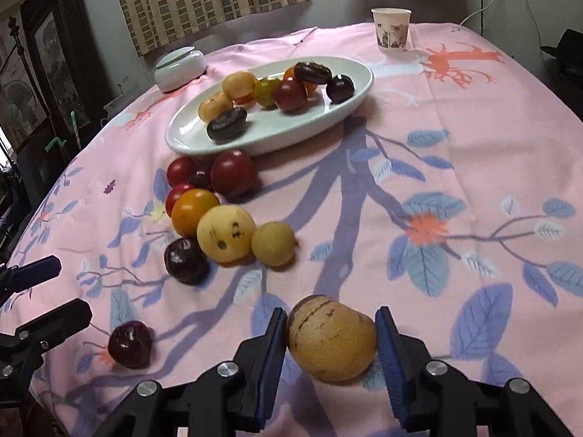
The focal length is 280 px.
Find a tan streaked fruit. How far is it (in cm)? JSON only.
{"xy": [332, 338], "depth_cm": 10.7}
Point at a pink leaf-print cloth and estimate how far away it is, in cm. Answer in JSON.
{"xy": [498, 136], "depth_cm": 21.6}
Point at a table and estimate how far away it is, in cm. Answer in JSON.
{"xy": [521, 136], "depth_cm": 21.0}
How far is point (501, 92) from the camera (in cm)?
26.6
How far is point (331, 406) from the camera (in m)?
0.116
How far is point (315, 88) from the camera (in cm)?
30.0
